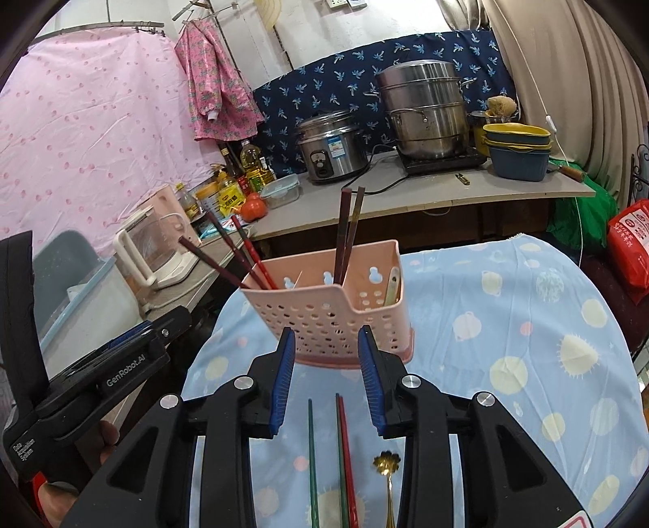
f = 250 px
Q1. distance from the point at <442, 377> to the point at <385, 124>?
[A] 66.8 cm
[B] 108.3 cm
A1. [B] 108.3 cm

Q2. distance camera the point at <347, 69>
[A] 38.1 cm
[B] 81.7 cm
A2. [B] 81.7 cm

Q3. Say the depth of the point at <440, 413>.
[A] 12.3 cm
[B] 3.0 cm
[C] 6.1 cm
[D] 1.5 cm
A3. [C] 6.1 cm

